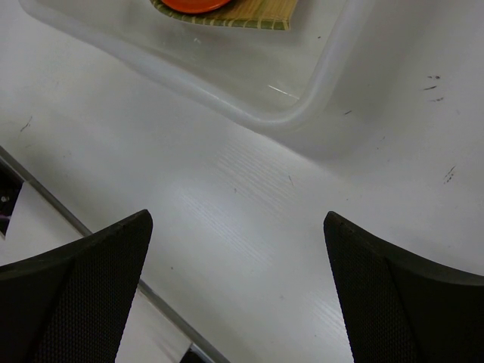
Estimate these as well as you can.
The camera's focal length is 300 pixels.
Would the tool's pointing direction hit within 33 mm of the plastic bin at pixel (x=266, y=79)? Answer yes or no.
No

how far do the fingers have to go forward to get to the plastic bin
237 mm

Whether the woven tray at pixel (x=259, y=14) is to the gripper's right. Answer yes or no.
Yes

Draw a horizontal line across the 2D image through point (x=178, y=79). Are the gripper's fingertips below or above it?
Below

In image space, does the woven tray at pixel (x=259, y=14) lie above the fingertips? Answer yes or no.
Yes

